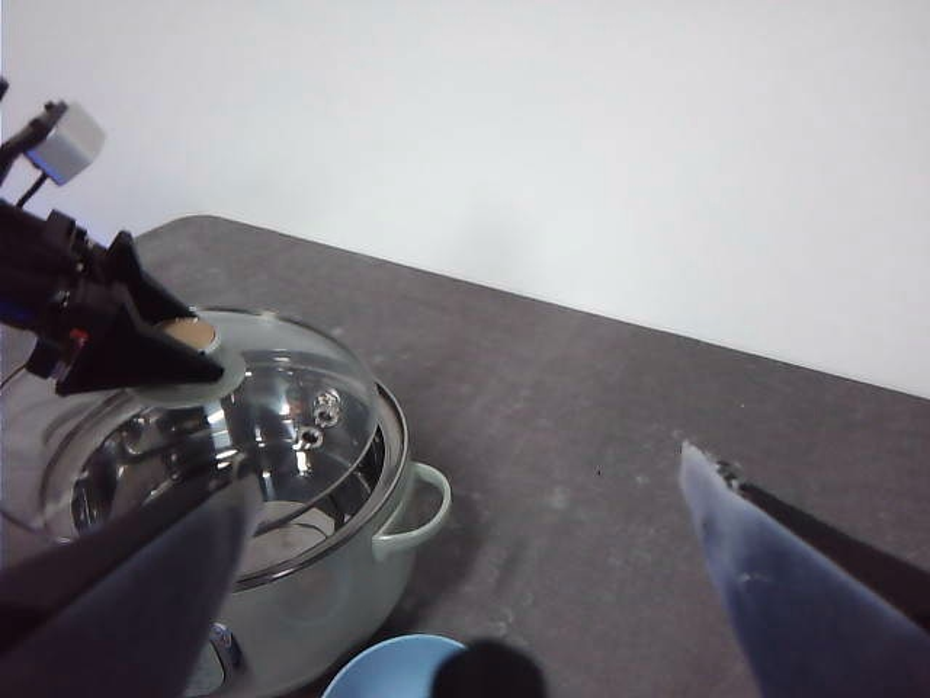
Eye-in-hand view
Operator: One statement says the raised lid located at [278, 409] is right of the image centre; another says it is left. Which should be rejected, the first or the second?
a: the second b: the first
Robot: b
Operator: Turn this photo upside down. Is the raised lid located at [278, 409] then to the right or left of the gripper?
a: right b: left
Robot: a
